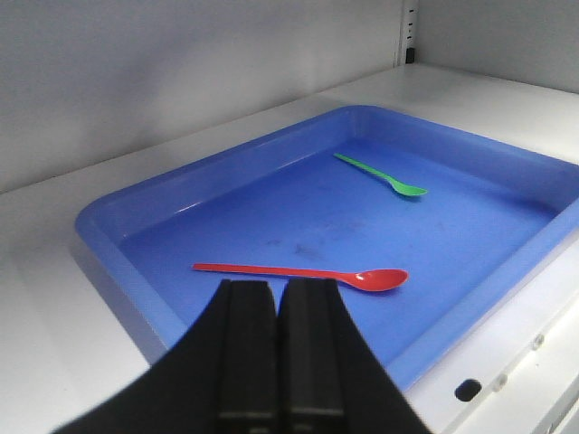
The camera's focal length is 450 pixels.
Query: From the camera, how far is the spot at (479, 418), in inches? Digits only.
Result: 8.4
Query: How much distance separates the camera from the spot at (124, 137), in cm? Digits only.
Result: 49.7
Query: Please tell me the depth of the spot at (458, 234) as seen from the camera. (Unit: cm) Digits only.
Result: 32.6
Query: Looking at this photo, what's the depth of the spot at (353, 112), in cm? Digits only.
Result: 47.9
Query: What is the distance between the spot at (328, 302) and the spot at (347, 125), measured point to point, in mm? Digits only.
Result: 396
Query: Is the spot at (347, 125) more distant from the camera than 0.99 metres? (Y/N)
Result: N.
